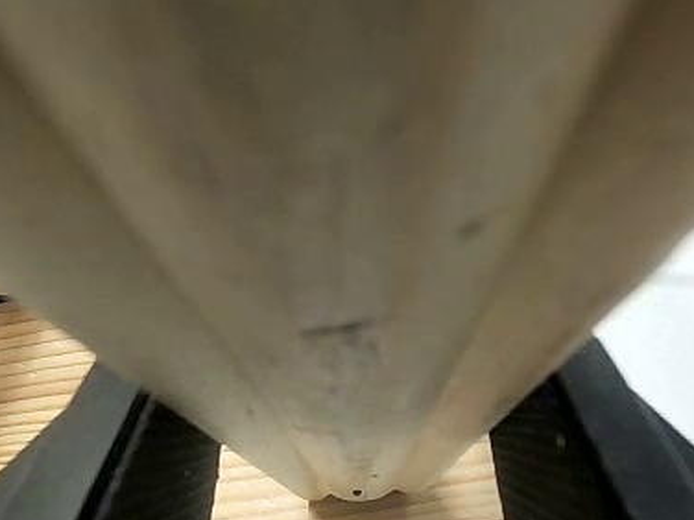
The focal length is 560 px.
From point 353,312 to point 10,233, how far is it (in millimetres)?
28

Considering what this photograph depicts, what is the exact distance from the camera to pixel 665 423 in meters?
0.064

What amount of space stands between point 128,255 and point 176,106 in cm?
1.6

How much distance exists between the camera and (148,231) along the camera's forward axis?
0.042 metres

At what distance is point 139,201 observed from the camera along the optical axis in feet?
0.129

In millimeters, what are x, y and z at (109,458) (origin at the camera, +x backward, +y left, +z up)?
(-58, 25, -21)

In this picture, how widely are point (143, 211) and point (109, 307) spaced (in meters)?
0.013

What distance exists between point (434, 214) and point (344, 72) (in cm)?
1.3

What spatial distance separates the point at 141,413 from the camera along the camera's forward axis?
6.4cm

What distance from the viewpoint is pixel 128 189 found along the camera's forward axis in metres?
0.038

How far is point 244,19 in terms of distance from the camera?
0.097ft

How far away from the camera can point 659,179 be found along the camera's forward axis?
1.56 inches

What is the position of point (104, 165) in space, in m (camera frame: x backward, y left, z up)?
(-0.036, 0.016, 0.006)

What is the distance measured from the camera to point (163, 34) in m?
0.030

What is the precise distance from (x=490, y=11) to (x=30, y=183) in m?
0.030

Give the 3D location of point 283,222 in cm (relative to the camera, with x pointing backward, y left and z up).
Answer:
(-4.1, 0.5, 0.3)

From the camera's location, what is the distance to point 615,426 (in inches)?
2.38

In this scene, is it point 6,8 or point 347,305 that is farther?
point 347,305
